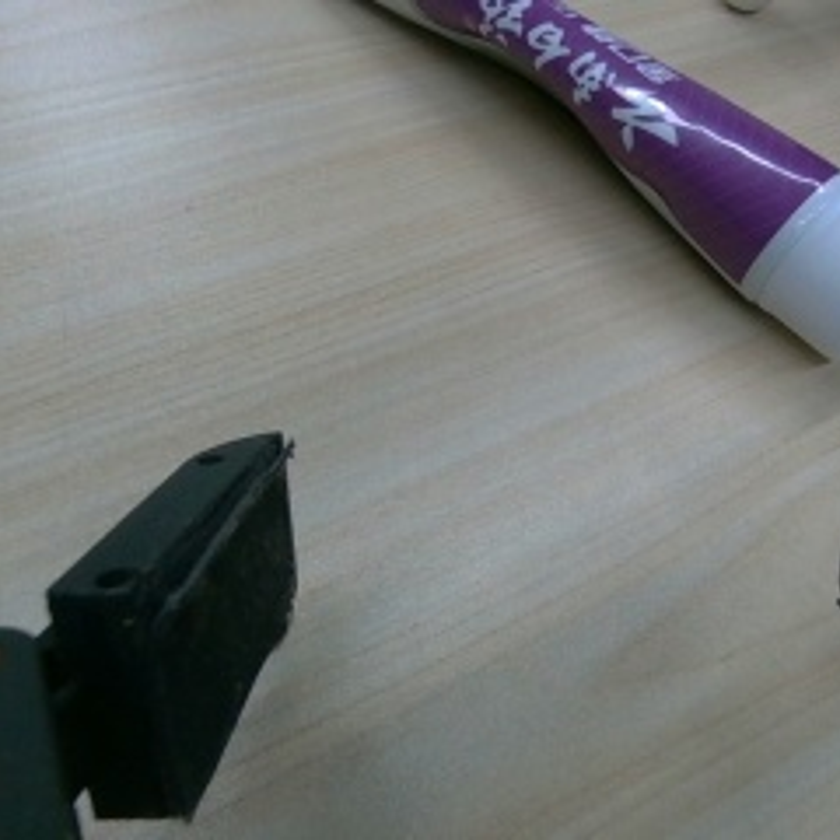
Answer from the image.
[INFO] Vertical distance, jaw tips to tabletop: 0.018 m
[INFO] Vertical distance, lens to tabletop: 0.117 m
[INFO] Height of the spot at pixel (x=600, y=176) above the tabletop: 0.000 m
